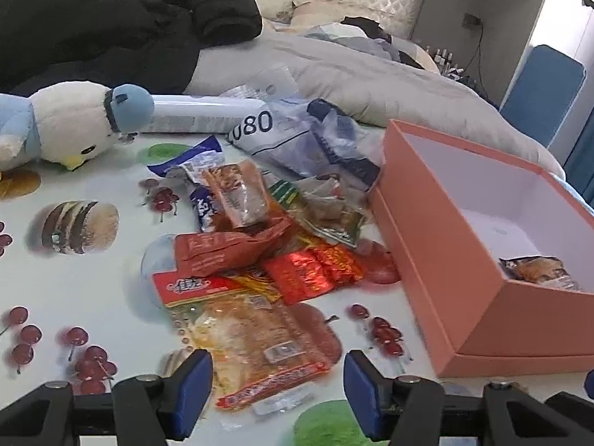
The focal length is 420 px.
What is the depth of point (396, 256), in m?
0.47
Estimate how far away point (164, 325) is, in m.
0.33
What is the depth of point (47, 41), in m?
0.54
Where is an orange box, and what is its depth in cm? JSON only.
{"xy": [444, 231], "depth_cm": 37.3}
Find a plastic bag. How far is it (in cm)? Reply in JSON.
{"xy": [302, 138], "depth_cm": 52.9}
